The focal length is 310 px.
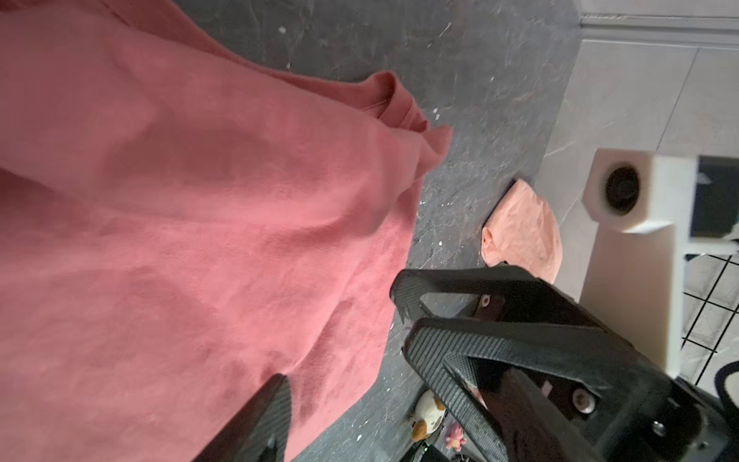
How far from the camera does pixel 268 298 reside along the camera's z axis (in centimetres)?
15.1

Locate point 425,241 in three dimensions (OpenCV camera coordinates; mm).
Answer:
(61, 10, 328)

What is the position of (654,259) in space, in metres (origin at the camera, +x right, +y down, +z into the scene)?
(0.115, 0.011, 0.116)

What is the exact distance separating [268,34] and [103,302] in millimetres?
113

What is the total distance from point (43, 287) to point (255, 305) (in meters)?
0.067

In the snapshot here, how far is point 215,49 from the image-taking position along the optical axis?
4.80 inches

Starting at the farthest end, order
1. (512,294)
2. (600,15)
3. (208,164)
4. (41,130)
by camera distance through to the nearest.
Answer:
(600,15) → (512,294) → (208,164) → (41,130)

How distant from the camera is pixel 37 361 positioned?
0.338ft

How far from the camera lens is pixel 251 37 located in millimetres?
134

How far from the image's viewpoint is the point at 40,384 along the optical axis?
10.6cm

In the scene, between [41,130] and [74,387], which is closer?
[41,130]

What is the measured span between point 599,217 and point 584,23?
63.5cm

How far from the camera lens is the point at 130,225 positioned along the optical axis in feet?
0.346

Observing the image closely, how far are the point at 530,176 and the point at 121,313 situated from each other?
635 mm

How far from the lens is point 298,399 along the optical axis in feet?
0.671

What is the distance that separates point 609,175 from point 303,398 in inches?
8.18

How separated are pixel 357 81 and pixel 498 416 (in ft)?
0.567

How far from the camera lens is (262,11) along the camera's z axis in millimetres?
133

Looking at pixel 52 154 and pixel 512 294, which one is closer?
pixel 52 154

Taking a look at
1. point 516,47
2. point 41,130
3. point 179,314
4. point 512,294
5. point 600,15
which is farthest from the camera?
point 600,15

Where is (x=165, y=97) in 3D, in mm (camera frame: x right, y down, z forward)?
(-55, -34, 89)

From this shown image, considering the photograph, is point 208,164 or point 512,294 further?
point 512,294

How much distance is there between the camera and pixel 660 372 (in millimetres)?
103
